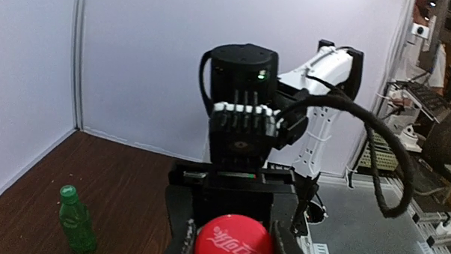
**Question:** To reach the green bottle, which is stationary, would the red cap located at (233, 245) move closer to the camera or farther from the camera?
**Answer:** farther

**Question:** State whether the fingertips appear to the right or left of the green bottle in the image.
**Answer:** right

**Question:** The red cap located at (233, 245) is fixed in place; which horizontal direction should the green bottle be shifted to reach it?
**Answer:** right

